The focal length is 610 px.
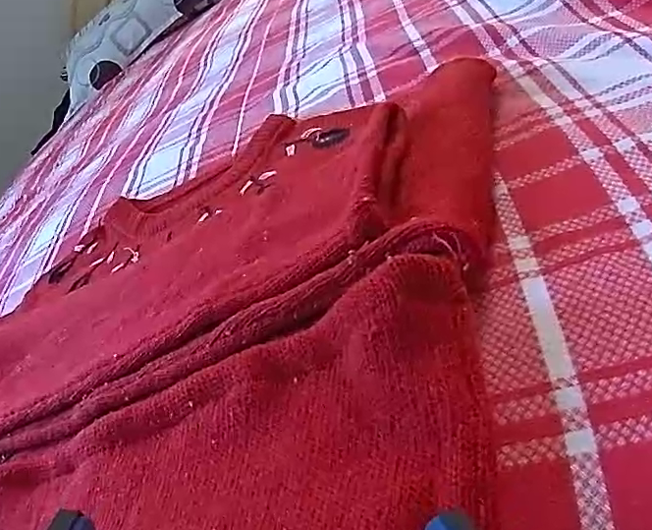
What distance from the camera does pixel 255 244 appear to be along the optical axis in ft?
0.892

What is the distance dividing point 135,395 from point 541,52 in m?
0.284

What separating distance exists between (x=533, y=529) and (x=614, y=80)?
22.2 centimetres

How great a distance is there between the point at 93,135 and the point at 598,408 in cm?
97.0

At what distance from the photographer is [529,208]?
0.711 ft

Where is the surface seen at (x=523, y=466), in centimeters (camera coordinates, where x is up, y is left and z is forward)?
(-4.7, -5.0, 13.7)

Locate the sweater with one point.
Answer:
(250, 431)

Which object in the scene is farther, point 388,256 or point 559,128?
point 559,128

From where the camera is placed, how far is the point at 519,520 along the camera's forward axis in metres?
0.126

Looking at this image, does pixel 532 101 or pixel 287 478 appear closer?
pixel 287 478

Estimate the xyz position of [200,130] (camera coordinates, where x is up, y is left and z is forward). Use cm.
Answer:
(12.8, 11.3, 54.7)

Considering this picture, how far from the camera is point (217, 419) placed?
0.199 metres

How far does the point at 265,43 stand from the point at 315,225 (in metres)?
0.509

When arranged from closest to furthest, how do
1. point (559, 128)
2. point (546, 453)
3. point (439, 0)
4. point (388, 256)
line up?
point (546, 453)
point (388, 256)
point (559, 128)
point (439, 0)

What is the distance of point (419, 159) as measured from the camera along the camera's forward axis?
24.1cm

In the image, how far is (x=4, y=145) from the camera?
2.105 m

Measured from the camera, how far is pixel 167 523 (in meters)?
0.174

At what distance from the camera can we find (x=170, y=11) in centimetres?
132.6
